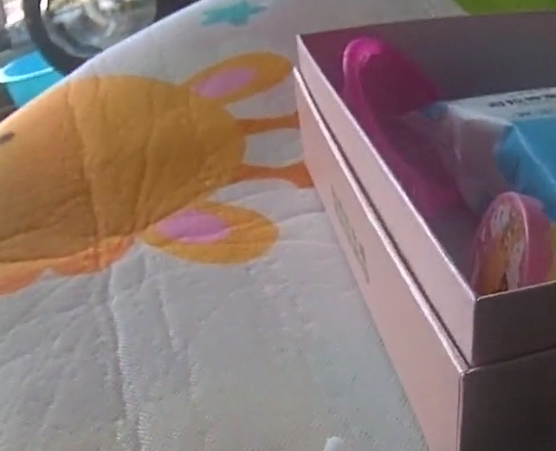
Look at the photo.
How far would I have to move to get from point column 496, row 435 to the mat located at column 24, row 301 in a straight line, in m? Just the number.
0.199
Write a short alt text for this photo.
Open box of items on a cartoon-print mat
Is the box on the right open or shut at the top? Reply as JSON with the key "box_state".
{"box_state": "open"}
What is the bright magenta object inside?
A box
